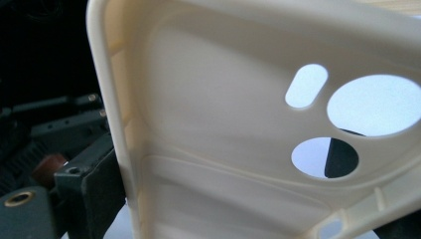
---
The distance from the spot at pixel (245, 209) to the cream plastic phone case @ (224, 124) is 1.6 inches.
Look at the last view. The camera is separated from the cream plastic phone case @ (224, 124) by 2.8 inches.
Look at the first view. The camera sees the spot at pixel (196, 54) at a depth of 2.4 inches.
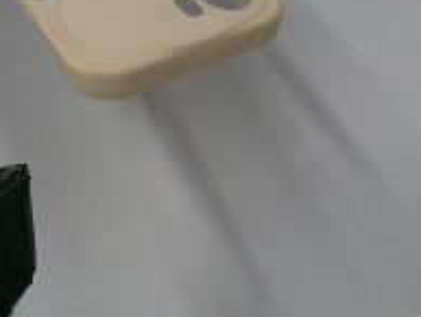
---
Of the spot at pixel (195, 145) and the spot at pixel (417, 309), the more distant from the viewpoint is the spot at pixel (195, 145).
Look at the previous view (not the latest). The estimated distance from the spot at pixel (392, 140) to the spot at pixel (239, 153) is 1.8 inches.
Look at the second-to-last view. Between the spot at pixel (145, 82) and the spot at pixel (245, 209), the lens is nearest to the spot at pixel (145, 82).
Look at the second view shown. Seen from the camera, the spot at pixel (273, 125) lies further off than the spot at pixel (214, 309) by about 2.0 inches.
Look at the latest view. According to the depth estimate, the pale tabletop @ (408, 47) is 10.9 inches from the camera.
